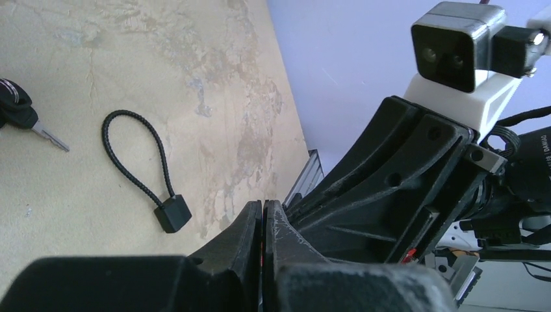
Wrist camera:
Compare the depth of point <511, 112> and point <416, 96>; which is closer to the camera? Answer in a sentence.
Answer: Point <416, 96> is the nearer one.
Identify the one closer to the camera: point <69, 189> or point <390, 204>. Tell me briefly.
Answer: Should be point <390, 204>.
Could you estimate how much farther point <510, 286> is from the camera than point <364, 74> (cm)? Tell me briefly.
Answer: by 179.8 centimeters
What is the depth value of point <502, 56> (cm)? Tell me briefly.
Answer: 14.3 centimeters.
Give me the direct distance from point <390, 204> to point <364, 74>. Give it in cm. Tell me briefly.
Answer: Estimated: 56.8 centimeters.
